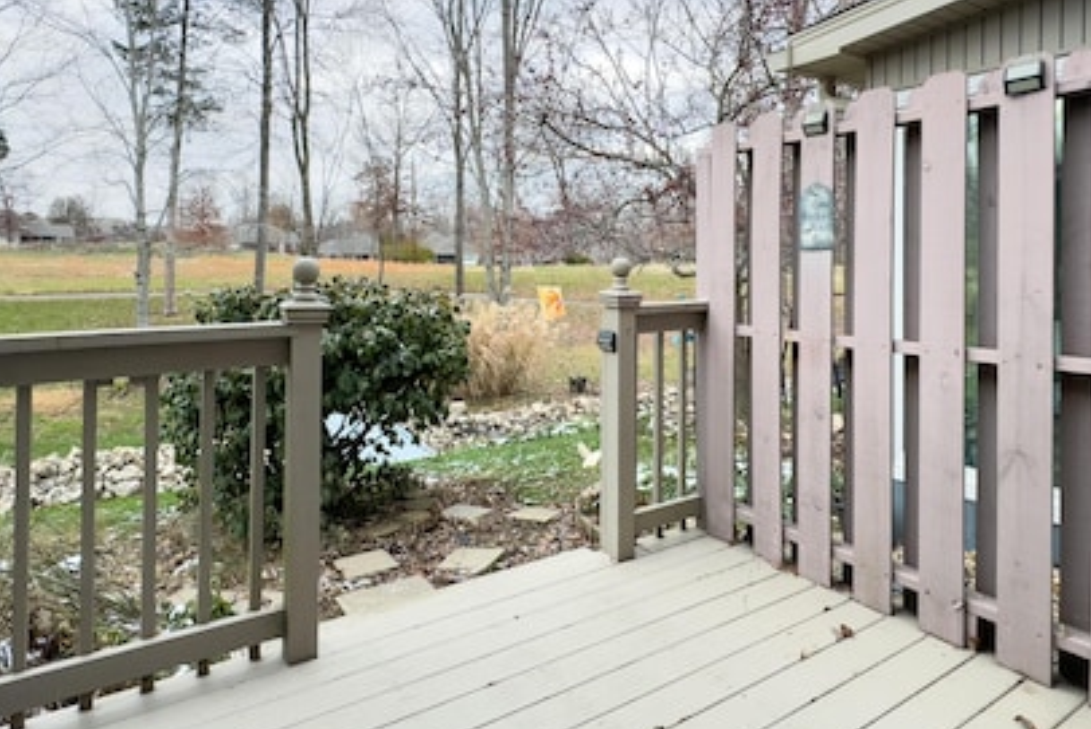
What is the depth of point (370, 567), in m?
3.31
